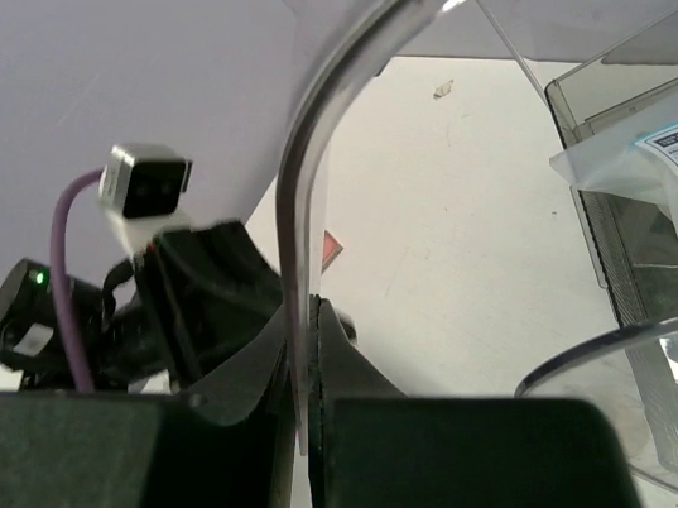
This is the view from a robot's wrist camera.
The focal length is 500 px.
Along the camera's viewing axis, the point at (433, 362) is 48.9 cm out.
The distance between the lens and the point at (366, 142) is 72.3 cm.
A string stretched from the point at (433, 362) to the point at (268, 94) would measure 56.3 cm.
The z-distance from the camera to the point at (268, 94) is 84.5 cm.
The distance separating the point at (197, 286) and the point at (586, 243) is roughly 34.2 cm.
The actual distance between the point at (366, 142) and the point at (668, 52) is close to 37.9 cm.
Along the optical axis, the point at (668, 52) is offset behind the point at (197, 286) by 18.1 cm.
